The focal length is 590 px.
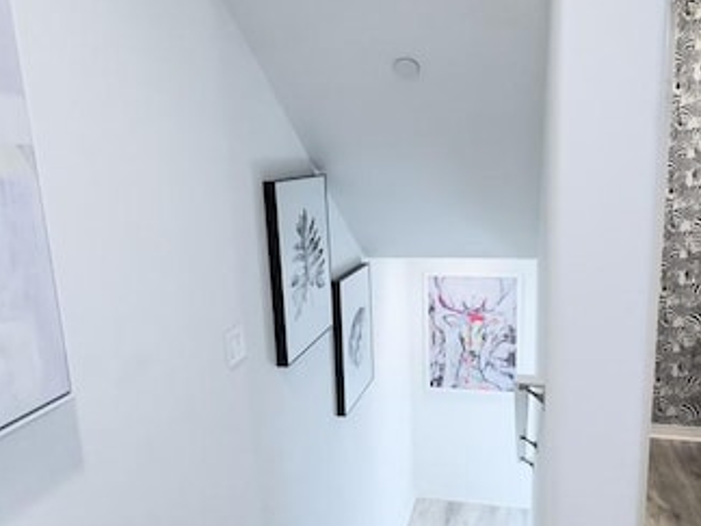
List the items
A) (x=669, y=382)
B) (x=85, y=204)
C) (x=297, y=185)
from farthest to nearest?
(x=669, y=382) → (x=297, y=185) → (x=85, y=204)

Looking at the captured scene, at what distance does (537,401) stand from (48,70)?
173 centimetres

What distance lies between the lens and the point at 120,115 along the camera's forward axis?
54.2 inches

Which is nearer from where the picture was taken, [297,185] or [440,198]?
[297,185]

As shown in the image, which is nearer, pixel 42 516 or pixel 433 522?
pixel 42 516

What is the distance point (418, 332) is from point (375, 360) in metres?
1.00

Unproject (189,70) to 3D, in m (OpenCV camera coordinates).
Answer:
(-0.43, -0.52, 1.65)

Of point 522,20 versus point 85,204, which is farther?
point 522,20

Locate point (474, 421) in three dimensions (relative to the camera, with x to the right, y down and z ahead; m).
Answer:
(1.02, 1.29, 4.77)

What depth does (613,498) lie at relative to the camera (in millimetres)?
1113

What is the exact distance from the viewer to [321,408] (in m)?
2.81

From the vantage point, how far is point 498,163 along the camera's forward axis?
2372 millimetres

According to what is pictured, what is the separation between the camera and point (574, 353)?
1.08m

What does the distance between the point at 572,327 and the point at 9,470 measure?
3.47 ft

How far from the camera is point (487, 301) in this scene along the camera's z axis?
4441 mm

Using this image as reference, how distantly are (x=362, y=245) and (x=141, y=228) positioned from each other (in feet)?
6.09

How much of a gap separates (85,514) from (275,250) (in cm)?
106

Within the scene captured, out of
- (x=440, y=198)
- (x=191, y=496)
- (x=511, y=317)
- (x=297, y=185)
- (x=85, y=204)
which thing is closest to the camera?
(x=85, y=204)

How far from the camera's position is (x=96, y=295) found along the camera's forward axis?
130 cm

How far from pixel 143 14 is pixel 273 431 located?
1475 millimetres

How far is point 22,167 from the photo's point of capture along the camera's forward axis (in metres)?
1.09

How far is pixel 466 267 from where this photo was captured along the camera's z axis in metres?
4.43

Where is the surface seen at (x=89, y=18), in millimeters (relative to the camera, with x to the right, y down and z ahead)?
(-544, -513, 1288)
